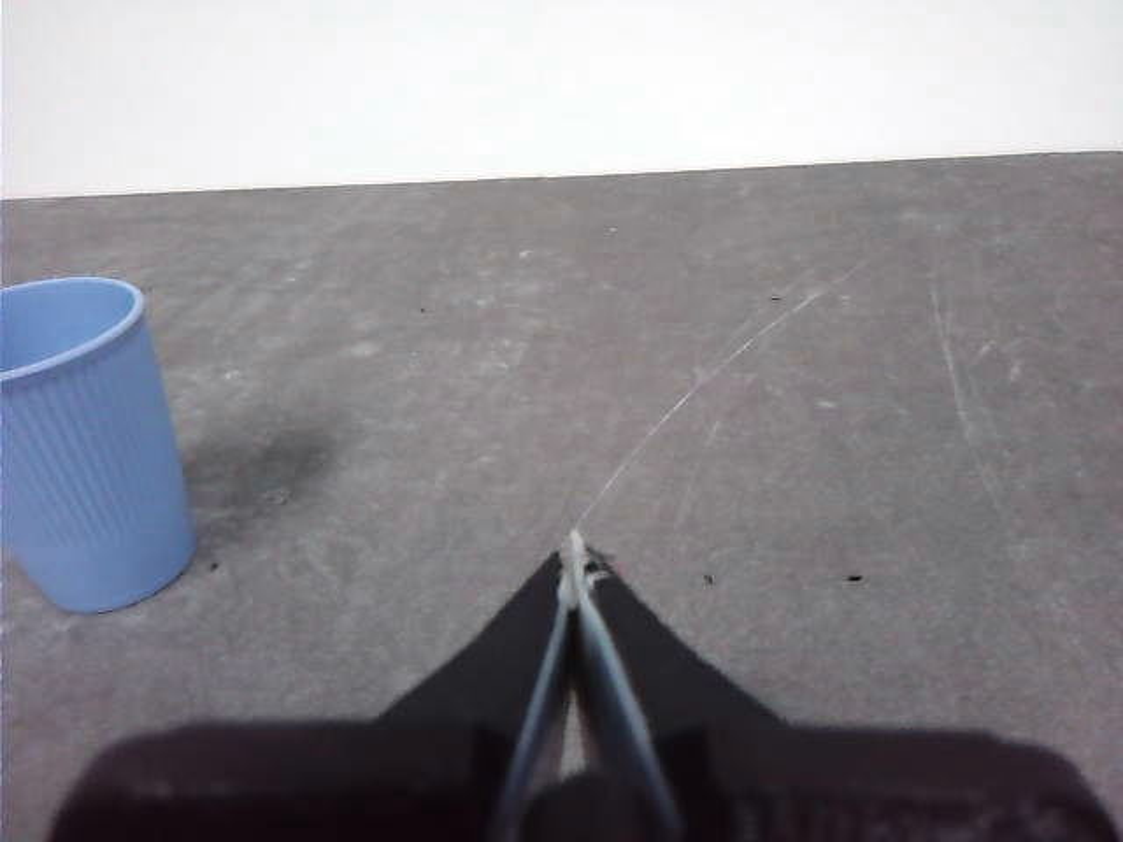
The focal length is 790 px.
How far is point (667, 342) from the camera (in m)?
0.453
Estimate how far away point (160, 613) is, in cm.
29.8
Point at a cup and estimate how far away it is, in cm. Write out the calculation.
Pixel: (95, 516)
Opposite edges: (97, 278), (97, 611)
Size in pixels = 611 - 278 = 333 px
Actual size ≈ 12.5 cm
Distance from the camera = focal length × actual size / size in pixels = 790 × 12.5 / 333 = 29.7 cm
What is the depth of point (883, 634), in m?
0.269
